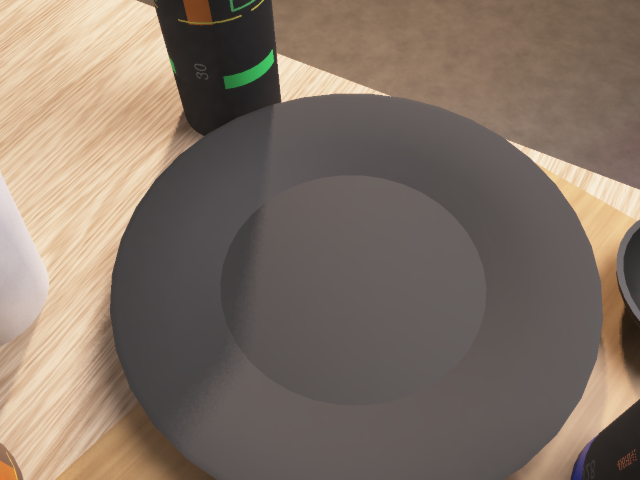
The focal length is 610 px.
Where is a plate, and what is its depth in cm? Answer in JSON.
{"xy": [356, 297], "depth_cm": 29.5}
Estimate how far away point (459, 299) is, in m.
0.293
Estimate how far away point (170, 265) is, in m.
0.298
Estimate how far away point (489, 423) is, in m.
0.250
